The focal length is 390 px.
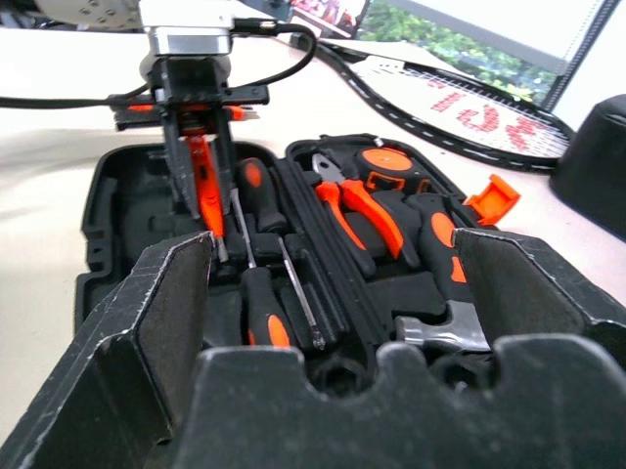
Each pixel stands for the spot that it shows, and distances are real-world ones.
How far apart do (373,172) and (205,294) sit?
0.267 meters

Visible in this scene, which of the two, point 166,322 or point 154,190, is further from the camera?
point 154,190

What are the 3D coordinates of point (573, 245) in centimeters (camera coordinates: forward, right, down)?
(38.6, 26.8, 1.3)

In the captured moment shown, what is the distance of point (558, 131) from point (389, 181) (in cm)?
39.3

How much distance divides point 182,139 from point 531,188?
40.2 cm

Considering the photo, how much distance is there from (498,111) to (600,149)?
256 mm

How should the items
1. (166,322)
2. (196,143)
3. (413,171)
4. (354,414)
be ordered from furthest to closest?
1. (413,171)
2. (196,143)
3. (166,322)
4. (354,414)

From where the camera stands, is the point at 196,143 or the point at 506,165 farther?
the point at 506,165

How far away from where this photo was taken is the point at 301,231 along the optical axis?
0.899 feet

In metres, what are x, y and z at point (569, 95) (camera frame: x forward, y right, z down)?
(0.732, 0.502, -0.263)

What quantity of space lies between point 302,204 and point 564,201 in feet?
1.087

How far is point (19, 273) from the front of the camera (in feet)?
0.765

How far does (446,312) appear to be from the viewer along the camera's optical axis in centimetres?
24.8

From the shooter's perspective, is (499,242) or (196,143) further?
(196,143)

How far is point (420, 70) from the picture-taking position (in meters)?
0.686

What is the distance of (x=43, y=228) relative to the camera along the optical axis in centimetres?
26.3

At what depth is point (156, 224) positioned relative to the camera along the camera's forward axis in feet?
0.886

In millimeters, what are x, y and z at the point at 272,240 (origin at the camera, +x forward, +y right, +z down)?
(261, -24, 6)

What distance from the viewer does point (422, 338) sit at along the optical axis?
8.97 inches

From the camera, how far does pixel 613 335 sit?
0.185ft

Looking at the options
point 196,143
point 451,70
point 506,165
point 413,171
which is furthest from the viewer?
point 451,70

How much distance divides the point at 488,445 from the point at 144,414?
5.2 centimetres

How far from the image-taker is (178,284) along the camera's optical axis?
7.5 cm
